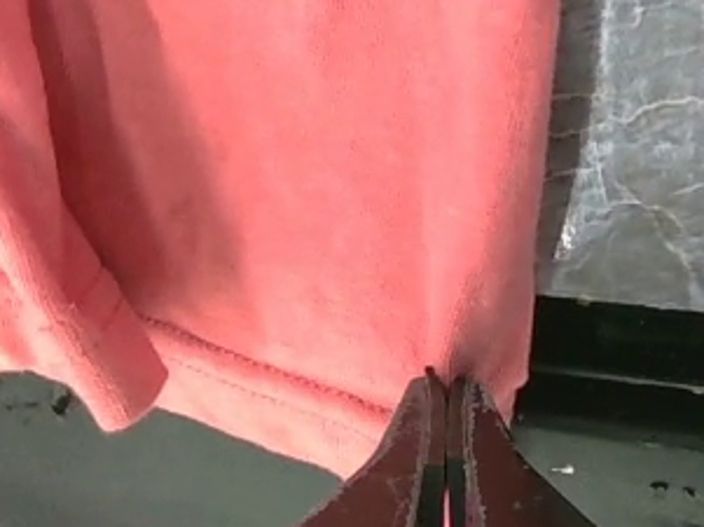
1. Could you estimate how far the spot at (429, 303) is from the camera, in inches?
5.9in
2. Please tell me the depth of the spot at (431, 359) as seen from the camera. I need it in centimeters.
15.0cm
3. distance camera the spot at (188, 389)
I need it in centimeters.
18.2cm
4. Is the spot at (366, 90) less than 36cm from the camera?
yes
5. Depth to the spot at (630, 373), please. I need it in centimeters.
14.5cm
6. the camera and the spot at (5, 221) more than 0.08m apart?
yes
